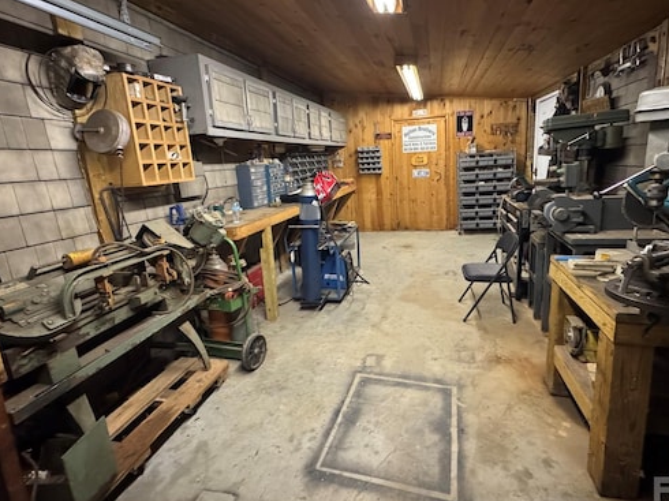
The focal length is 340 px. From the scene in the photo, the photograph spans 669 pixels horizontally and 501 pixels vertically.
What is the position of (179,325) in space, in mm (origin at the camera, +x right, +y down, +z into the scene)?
(-966, 463, 2240)

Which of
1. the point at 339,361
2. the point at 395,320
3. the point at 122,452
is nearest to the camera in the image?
the point at 122,452

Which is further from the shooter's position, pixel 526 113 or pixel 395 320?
pixel 526 113

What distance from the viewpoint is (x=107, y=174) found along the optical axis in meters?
2.25

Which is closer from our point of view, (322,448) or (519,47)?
(322,448)

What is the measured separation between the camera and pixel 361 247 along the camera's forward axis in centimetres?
571

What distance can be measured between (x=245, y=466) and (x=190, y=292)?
1005 mm

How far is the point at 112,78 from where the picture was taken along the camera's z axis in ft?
6.87

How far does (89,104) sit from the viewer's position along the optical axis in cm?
211

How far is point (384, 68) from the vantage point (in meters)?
4.00

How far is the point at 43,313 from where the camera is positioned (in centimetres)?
148

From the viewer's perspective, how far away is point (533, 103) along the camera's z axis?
5.59 metres

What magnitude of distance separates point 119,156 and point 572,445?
3.07 metres

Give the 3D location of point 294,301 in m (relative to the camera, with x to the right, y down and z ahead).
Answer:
(-0.42, 0.53, 3.73)

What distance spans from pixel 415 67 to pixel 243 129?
2128 mm

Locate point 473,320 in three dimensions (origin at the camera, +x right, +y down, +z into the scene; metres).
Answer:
(1.26, 0.61, 2.98)

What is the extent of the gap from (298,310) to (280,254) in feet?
4.45

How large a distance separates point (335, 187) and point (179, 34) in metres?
2.82

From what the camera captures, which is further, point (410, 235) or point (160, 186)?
point (410, 235)

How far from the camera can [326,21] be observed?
8.38ft

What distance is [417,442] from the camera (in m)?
1.80

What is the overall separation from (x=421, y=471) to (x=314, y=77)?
4.71 meters

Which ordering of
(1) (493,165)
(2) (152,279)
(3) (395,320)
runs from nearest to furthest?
(2) (152,279), (3) (395,320), (1) (493,165)
